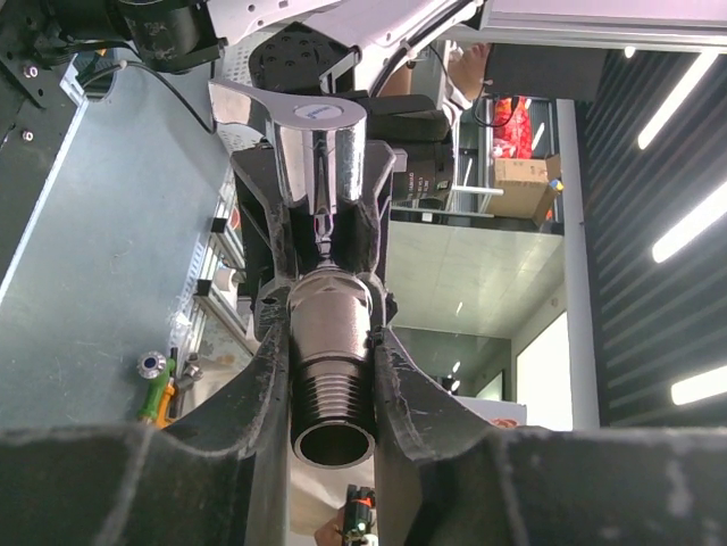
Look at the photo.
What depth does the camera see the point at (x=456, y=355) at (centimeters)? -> 490.5 cm, roughly.
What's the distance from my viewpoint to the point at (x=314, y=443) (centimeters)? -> 12.0 cm from the camera.
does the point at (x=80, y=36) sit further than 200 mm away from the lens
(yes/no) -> yes
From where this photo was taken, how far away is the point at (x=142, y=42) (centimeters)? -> Close to 40.6 cm.
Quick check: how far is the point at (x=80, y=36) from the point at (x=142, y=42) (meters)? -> I get 0.074 m.
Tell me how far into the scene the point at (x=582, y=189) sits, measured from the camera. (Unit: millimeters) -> The camera is 4293 mm from the point at (x=582, y=189).
